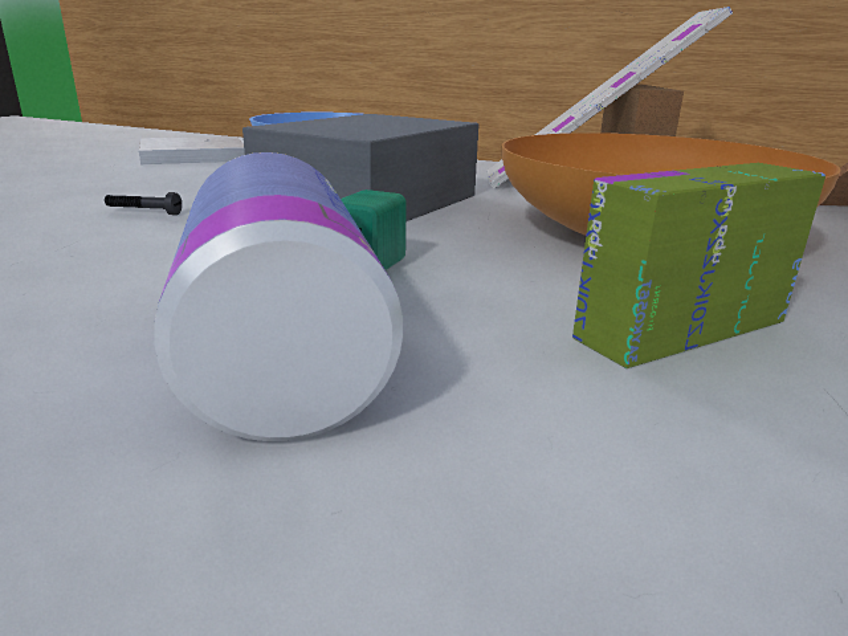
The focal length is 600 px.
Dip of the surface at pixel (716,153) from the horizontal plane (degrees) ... 78°
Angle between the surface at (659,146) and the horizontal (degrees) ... 79°
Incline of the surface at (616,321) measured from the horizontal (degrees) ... 90°
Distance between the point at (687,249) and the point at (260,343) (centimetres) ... 15.1 cm
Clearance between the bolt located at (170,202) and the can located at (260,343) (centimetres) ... 16.3 cm
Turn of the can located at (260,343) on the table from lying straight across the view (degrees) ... 75°
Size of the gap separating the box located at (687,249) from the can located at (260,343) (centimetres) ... 8.2 cm
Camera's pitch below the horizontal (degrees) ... 24°
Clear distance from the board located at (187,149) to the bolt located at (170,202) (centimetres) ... 18.9 cm
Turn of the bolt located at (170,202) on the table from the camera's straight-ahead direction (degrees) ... 85°
